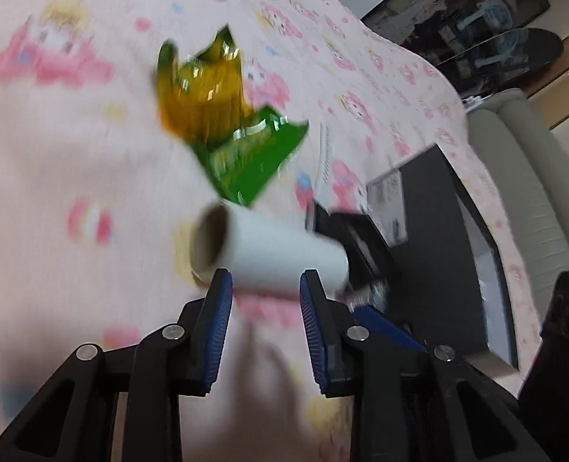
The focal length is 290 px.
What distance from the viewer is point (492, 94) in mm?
1133

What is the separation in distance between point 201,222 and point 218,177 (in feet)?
0.132

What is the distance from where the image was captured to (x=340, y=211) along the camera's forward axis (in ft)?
0.776

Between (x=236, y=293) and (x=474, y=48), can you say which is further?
(x=474, y=48)

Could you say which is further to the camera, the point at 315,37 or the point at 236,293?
the point at 315,37

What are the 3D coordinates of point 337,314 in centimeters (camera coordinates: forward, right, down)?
(9.2, 1.8, 2.8)

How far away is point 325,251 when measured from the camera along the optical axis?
0.576 feet

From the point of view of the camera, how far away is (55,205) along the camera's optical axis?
102 mm

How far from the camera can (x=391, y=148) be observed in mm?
466

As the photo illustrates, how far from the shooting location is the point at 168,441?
45 millimetres

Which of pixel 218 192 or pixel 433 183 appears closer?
pixel 218 192

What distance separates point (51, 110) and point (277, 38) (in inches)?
13.14

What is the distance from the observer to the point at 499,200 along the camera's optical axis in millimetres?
751

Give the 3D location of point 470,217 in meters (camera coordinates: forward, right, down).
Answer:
(0.375, 0.282, -0.014)

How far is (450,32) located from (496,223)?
63.29 inches

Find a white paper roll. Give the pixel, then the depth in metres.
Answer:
[271, 251], 0.146 metres

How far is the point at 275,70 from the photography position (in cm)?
29.1

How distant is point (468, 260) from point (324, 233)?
5.02 inches

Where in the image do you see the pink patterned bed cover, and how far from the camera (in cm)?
(30,132), 9.6 cm
